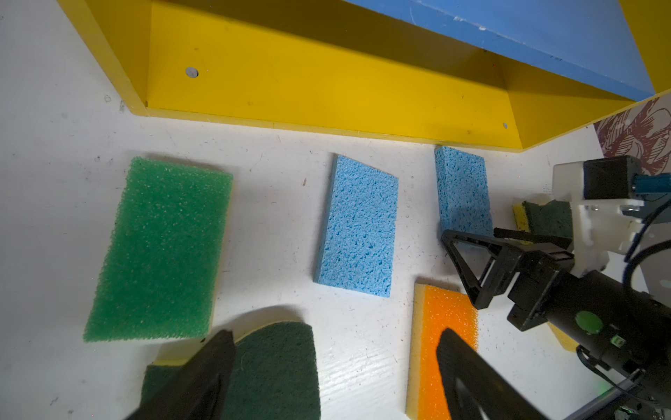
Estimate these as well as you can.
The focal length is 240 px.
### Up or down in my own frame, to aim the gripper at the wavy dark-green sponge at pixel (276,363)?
Down

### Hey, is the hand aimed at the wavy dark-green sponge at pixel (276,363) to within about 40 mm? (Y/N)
N

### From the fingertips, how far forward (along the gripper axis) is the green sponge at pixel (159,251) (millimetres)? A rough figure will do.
Approximately 73 mm

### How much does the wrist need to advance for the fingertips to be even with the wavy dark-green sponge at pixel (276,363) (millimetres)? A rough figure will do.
Approximately 45 mm

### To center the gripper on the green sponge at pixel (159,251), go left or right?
Left

